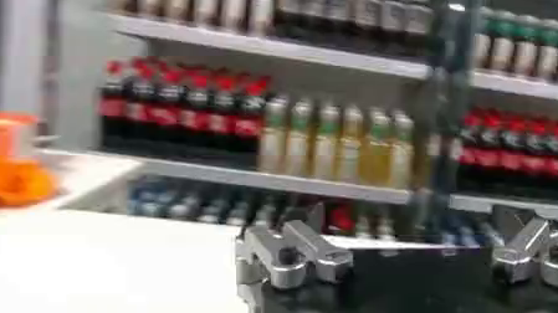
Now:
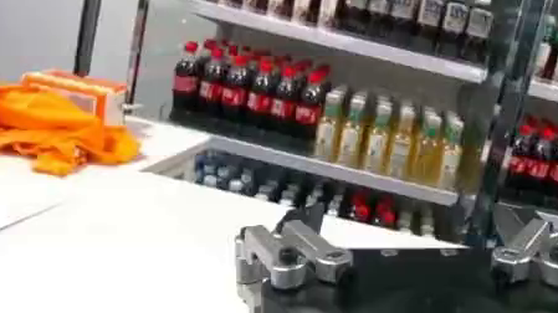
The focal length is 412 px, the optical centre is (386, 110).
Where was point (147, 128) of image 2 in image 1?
[66, 160]
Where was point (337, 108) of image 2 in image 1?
[281, 118]
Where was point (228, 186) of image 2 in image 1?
[167, 212]
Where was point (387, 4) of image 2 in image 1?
[324, 7]
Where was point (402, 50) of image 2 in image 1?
[344, 52]
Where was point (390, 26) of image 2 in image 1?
[330, 29]
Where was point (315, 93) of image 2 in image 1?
[255, 105]
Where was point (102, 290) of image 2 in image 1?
out of view
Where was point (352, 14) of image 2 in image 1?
[289, 20]
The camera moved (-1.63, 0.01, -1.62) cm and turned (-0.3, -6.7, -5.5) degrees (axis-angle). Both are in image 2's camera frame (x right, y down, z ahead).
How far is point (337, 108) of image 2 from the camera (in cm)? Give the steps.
Match in image 1: (281, 118)
Lens distortion: small
Corrected for the turn = (281, 118) rotated by (0.3, 6.7, 5.5) degrees = (331, 108)
Shift in x = 331 - 337 = -6 px, too small to triangulate
Depth by eye ≈ 116.9 cm
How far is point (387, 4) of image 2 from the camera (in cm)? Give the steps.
Match in image 1: (324, 7)
Lens distortion: small
Corrected for the turn = (324, 7) rotated by (0.3, 6.7, 5.5) degrees = (383, 3)
Shift in x = 383 - 387 = -4 px, too small to triangulate
Depth by eye ≈ 117.7 cm
